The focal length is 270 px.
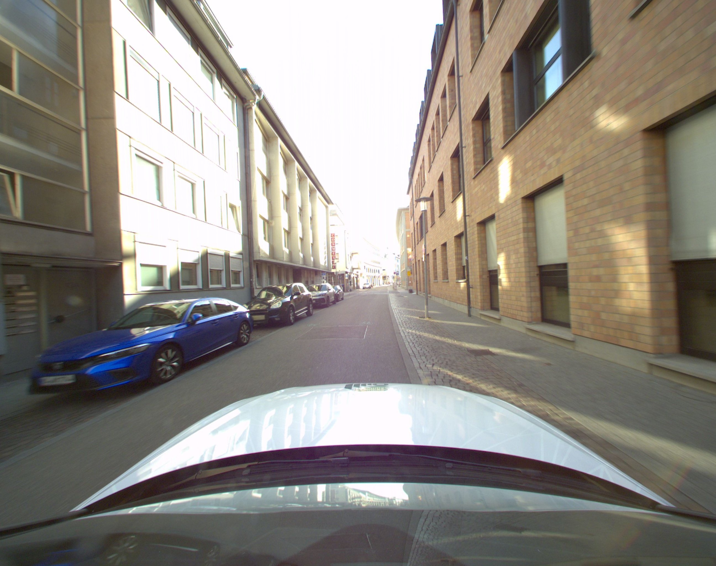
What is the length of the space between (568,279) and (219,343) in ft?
25.0

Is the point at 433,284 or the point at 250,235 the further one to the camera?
the point at 433,284

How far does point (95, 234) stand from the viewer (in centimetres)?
722

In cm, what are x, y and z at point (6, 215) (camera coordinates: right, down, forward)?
(-681, -124, 511)

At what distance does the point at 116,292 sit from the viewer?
285 inches

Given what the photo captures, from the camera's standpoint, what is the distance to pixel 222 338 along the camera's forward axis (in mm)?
6325

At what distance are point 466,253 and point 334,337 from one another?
630cm

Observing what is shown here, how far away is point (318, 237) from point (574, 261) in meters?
25.8

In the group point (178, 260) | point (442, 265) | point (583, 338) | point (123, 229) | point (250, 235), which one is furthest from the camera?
point (442, 265)

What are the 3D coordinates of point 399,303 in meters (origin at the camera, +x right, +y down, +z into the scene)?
(2.43, 1.48, 17.82)

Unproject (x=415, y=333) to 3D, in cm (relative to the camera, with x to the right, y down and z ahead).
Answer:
(153, 149, 782)

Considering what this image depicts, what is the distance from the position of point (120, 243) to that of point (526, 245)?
35.3 feet

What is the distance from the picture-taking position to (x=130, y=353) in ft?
13.7

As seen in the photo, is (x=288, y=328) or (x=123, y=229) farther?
(x=288, y=328)

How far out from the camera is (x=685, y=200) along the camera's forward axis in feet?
11.7

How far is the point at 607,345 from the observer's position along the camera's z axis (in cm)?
454

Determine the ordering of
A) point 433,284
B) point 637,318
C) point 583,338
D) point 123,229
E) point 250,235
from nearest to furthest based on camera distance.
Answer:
point 637,318 → point 583,338 → point 123,229 → point 250,235 → point 433,284

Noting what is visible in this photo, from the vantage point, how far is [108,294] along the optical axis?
23.9ft

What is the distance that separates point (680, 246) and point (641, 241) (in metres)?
0.39

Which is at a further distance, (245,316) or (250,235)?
(250,235)

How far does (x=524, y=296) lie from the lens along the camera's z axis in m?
6.91

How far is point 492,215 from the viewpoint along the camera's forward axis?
8.72 meters

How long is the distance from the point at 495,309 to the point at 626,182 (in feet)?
19.8
